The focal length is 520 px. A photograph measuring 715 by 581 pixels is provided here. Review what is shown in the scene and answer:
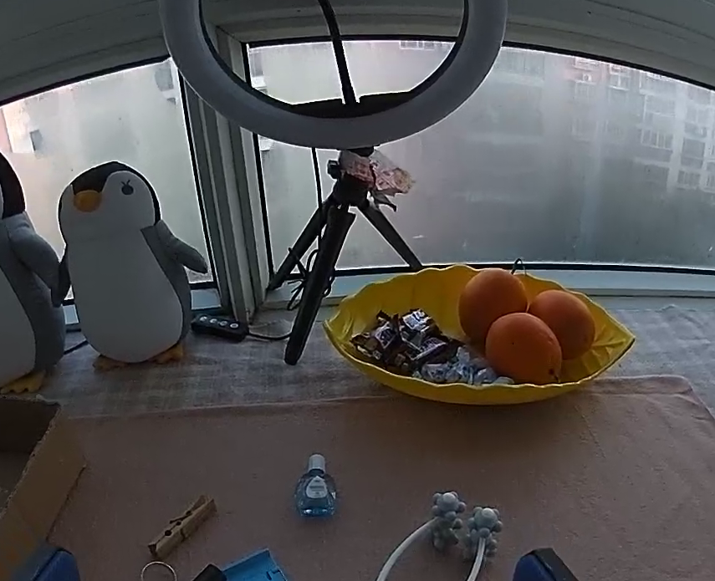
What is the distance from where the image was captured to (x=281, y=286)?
617mm

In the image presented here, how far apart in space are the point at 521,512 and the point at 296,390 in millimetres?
234

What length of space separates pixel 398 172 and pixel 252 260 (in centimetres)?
18.9

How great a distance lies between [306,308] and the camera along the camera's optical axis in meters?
0.503

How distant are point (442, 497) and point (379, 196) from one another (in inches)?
11.56

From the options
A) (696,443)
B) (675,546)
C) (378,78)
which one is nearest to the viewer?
(675,546)

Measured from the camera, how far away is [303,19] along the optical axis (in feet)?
1.481

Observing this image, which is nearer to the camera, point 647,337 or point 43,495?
point 43,495

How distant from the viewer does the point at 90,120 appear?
19.91 inches

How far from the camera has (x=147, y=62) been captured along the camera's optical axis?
0.482 m

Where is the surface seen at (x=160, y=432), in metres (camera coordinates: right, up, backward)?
(-0.174, -0.122, -0.422)

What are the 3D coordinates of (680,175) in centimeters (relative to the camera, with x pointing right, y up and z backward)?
(45.5, 18.7, -62.1)

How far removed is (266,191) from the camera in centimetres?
57.5

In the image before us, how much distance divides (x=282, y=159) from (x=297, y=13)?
17.2cm

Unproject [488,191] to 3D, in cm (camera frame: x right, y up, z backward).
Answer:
(15.9, 12.4, -61.2)

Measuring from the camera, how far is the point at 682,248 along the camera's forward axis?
676 mm

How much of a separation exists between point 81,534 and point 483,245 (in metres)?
0.546

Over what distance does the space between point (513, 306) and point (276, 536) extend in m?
0.316

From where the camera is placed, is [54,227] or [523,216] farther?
[523,216]

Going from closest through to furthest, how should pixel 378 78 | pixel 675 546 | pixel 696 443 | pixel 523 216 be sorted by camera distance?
1. pixel 675 546
2. pixel 696 443
3. pixel 378 78
4. pixel 523 216

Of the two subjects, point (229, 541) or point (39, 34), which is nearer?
point (229, 541)

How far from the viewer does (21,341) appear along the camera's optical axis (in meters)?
0.471

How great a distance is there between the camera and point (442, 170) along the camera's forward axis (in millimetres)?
594
